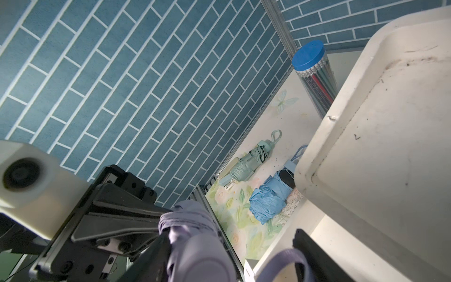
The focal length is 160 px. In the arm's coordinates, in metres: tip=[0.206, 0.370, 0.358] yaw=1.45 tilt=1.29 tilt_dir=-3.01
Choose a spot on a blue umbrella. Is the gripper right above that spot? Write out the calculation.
Blue umbrella: at (268, 200)
Spot straight below the gripper: (299, 261)
Gap right in the image: about -0.113 m
Gap up in the image: about 0.159 m
Image right, in the arm's axes = (cos(yaw), sin(yaw)) = (cos(1.45), sin(1.45)) = (0.121, 0.993)
Image up, in the arm's axes = (-sin(yaw), cos(yaw)) = (-0.993, 0.121)
Move = gap right * image right + gap up * image up = -0.113 * (0.121, 0.993) + 0.159 * (-0.993, 0.121) = (-0.172, -0.093) m
Goal = tip + move = (0.206, 0.370) + (-0.172, -0.093) = (0.034, 0.277) m
Distance to move = sqrt((-0.172)^2 + (-0.093)^2) = 0.196 m
Lined up (within 0.02 m)? 0.196 >= 0.02, so no
